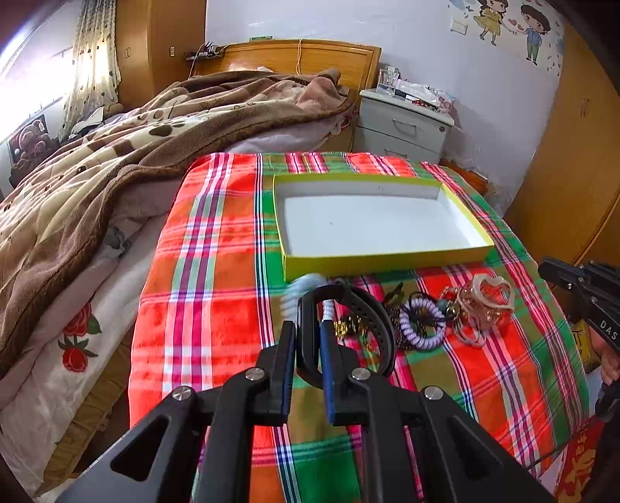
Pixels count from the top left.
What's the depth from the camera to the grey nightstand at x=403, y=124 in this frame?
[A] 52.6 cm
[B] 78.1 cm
B
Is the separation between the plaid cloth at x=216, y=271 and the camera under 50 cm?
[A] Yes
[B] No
A
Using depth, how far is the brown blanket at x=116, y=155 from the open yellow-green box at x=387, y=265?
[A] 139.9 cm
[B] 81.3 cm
B
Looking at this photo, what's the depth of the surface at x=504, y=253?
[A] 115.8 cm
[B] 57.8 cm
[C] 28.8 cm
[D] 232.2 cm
C
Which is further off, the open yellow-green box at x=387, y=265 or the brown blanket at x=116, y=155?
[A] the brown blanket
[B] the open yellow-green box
A
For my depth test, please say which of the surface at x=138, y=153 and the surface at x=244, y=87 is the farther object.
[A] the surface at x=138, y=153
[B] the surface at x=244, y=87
B
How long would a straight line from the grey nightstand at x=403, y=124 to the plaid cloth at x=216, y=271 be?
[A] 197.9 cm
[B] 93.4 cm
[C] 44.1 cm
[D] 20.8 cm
B
